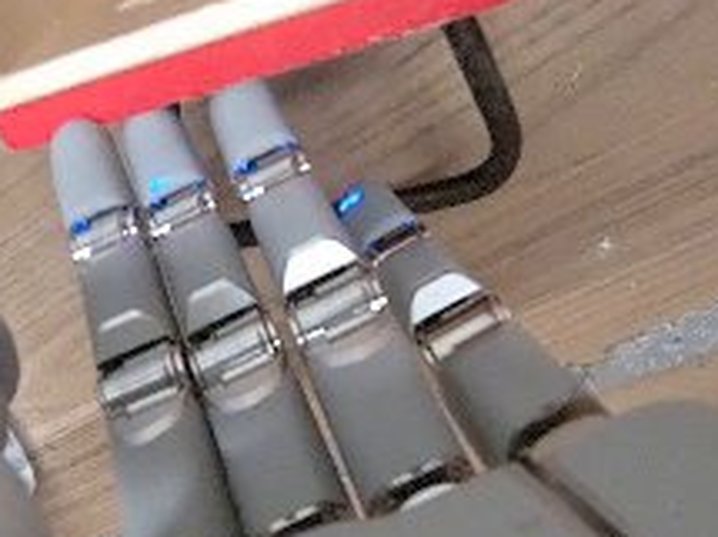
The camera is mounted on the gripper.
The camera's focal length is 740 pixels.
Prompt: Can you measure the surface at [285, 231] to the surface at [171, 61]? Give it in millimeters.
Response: Approximately 49 mm.

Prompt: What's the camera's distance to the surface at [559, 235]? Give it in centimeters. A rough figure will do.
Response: Looks like 28 cm.

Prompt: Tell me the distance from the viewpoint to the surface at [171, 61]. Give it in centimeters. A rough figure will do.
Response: Looks like 16 cm.

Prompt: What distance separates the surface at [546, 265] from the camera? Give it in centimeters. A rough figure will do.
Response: That's 28 cm.

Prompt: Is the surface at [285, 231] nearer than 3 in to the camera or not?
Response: No

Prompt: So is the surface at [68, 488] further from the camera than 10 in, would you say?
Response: Yes

